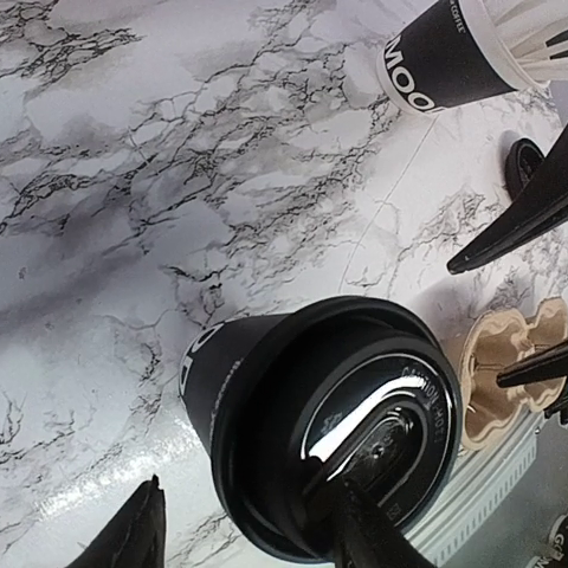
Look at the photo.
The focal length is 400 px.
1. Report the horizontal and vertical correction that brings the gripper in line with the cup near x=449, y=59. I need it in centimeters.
right 12.5, up 13.6
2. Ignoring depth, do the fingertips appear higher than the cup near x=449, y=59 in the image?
no
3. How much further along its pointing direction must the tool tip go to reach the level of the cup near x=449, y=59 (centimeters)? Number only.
17.8
